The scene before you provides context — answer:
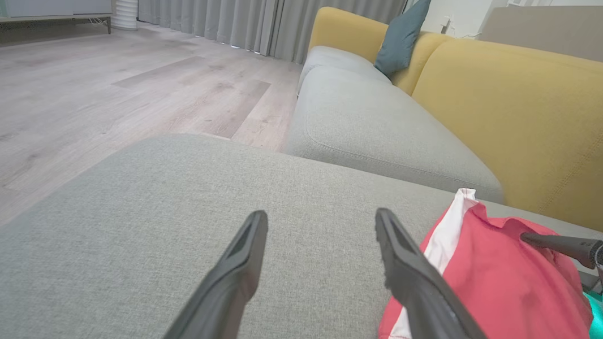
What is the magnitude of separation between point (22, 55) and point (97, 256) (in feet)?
6.96

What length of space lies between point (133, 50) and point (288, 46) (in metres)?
1.81

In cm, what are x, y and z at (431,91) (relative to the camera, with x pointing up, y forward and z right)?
(38.6, 135.3, 63.8)

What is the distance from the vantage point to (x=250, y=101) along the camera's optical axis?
184.1cm

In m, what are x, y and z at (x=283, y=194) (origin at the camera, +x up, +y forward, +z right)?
(-0.030, 0.338, -0.021)

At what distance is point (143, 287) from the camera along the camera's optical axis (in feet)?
0.66

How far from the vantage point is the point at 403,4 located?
3.29m

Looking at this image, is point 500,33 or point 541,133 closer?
point 541,133

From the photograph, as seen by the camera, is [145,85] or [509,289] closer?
[509,289]

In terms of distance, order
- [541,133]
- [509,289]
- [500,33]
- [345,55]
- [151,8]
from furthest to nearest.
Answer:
[151,8]
[345,55]
[500,33]
[541,133]
[509,289]

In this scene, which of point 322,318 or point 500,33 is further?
point 500,33

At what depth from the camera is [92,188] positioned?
0.30m

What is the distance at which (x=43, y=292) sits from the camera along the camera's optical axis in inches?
7.35

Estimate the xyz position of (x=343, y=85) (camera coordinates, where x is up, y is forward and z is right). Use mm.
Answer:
(331, 1112, 167)

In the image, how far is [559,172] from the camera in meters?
0.59

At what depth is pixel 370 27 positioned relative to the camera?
8.446ft

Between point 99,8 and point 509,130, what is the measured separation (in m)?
2.96

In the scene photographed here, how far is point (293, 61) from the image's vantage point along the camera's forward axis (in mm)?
3643

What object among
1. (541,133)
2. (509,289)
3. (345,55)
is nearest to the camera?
(509,289)

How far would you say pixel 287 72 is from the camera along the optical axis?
297.9cm

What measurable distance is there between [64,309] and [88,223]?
0.09 metres

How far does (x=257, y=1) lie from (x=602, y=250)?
3.79 meters

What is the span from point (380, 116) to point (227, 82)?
1.55m
